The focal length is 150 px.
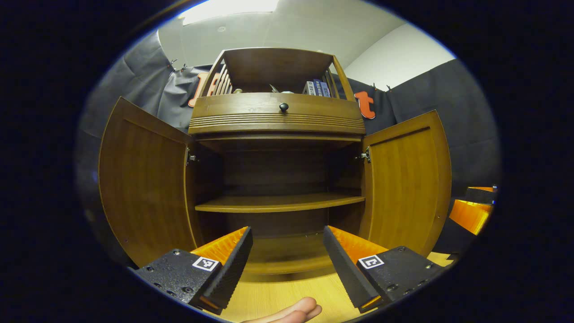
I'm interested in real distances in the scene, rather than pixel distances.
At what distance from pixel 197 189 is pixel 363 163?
0.514 metres

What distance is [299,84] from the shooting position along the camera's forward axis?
74.2cm

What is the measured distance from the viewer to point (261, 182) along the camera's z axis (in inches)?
26.87

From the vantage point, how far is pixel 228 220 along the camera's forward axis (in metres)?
0.627

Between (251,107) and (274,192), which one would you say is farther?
(274,192)

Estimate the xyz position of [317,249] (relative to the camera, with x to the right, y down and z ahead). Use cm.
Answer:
(13.4, 42.2, 50.5)

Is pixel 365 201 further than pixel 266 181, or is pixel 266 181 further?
pixel 266 181

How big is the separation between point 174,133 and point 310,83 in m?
0.651

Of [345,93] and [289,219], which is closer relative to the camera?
[345,93]

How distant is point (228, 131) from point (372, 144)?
0.397 m

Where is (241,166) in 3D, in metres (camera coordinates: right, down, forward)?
(-0.217, 0.017, 0.673)

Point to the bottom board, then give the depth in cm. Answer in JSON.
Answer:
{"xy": [287, 255], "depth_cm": 47.3}

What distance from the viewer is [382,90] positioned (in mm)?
952

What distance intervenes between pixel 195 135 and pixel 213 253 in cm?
35.0

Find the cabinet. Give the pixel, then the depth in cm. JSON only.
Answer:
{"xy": [276, 118], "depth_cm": 35.7}

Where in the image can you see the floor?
[287,294]

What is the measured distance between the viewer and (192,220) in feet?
0.967

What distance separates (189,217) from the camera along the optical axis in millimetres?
281

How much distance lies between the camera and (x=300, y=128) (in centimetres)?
36.2

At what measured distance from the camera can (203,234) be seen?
13.21 inches
